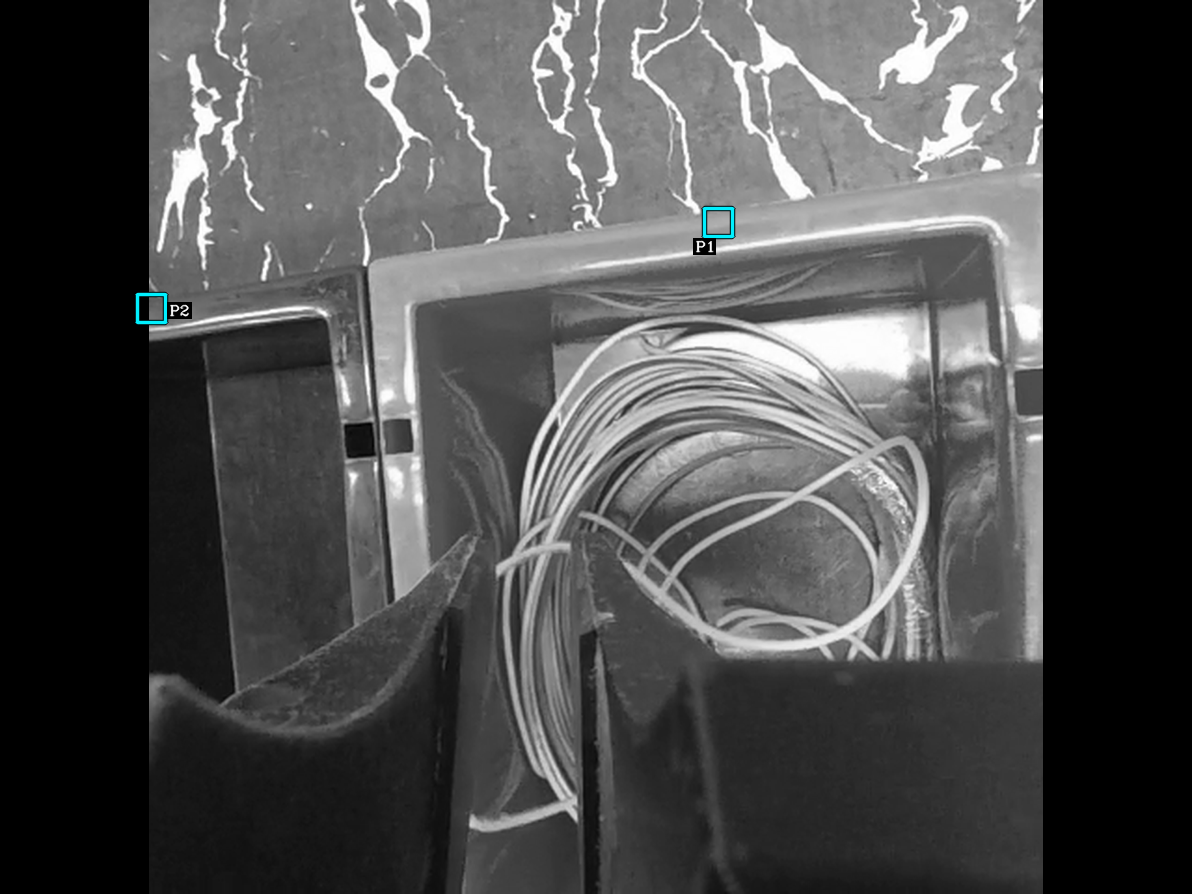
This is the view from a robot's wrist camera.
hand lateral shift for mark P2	8.4 cm left
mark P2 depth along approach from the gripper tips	5.7 cm
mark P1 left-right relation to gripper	Right
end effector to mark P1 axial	3.5 cm
